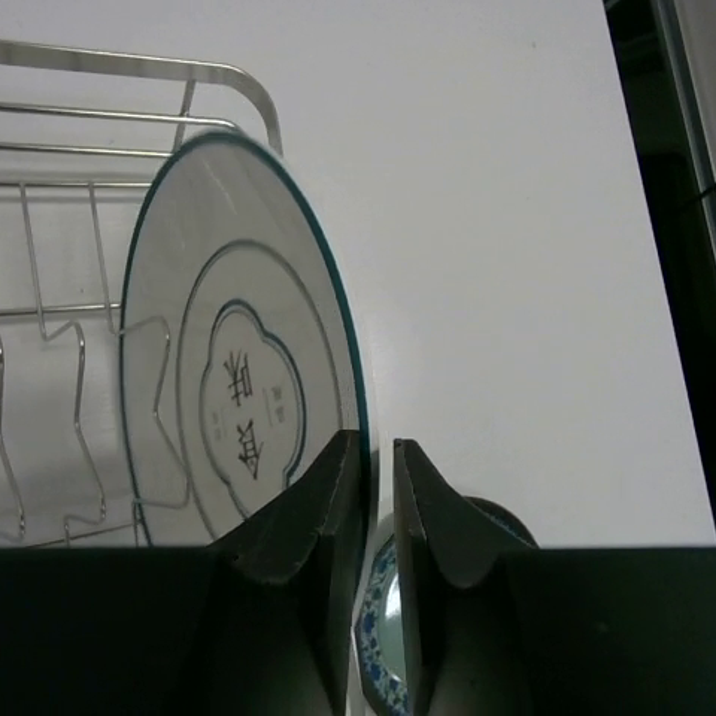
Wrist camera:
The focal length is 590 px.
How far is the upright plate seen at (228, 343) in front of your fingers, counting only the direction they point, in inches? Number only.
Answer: 2.3
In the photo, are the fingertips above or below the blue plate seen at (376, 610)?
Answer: above
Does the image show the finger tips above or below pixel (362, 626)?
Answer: above
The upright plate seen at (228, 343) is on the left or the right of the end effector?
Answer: left
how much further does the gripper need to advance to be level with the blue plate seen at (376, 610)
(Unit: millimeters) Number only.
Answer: 40
